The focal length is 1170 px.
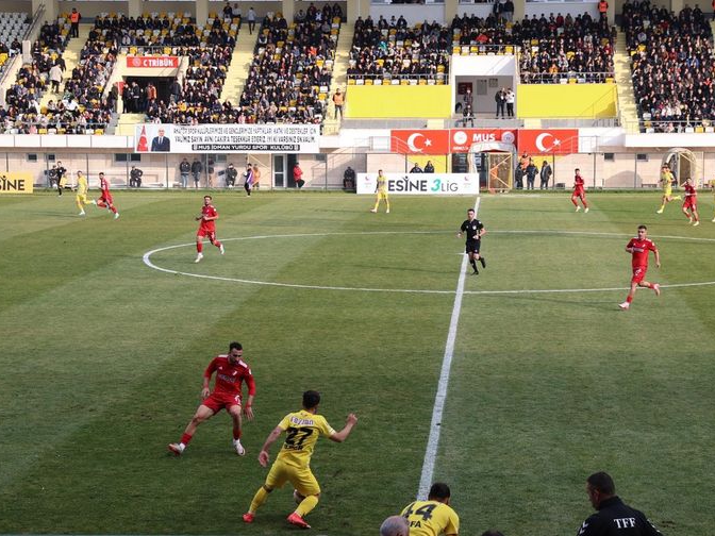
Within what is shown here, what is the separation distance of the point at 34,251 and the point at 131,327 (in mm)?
13513

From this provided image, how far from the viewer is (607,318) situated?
2387cm

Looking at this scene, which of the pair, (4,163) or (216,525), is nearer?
(216,525)

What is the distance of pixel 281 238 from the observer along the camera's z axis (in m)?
39.3

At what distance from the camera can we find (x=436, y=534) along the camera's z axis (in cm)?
937

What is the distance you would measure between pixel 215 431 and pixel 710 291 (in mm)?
15314

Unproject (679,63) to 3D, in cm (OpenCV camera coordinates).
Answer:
(2069, -1317, 7473)

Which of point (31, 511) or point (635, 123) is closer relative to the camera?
point (31, 511)

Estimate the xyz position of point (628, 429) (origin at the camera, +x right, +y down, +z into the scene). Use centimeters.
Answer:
(360, 215, 1548)

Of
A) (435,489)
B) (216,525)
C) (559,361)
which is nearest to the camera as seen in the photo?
(435,489)

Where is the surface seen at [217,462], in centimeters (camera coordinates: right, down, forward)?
(-172, 239, 1441)

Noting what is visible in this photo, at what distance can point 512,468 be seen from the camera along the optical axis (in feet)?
45.7

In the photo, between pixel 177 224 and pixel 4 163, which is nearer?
pixel 177 224

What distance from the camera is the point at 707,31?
77876mm

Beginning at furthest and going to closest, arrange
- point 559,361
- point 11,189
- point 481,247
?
point 11,189 → point 481,247 → point 559,361

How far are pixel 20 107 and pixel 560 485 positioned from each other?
6626 cm

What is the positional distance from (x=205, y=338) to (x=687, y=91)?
185 feet

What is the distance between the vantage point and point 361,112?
7488 cm

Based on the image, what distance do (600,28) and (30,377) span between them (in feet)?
220

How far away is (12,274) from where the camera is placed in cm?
3040

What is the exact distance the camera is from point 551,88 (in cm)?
7399

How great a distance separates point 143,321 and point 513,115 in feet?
173

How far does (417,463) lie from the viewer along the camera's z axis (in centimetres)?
1415
